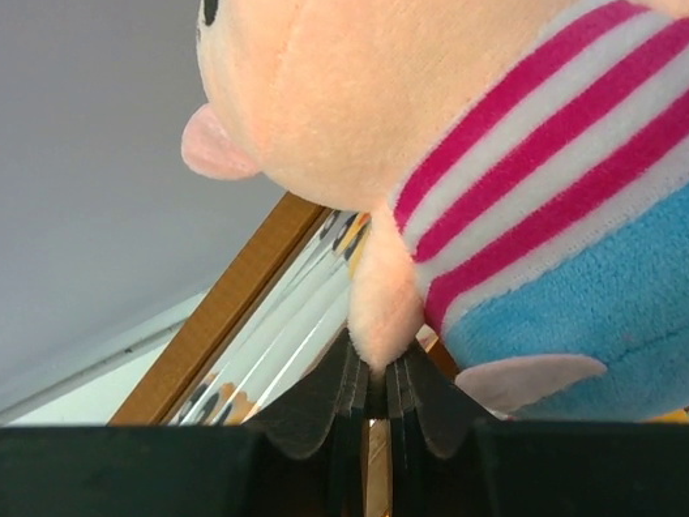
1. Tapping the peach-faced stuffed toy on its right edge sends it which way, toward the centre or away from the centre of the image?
toward the centre
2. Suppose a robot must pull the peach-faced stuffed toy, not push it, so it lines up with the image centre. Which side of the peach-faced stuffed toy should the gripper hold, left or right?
left
